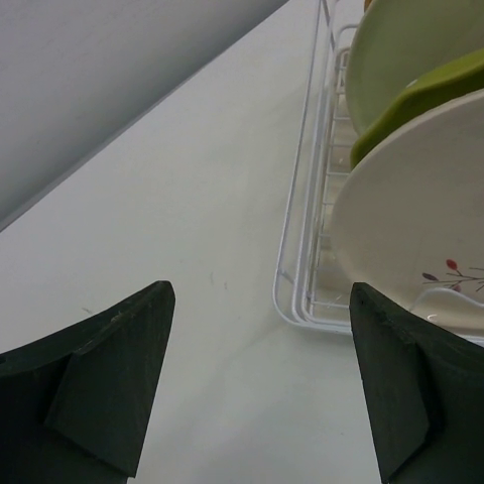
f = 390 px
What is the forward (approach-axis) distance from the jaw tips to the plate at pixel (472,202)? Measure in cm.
7.5
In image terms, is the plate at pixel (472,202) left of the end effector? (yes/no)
No.
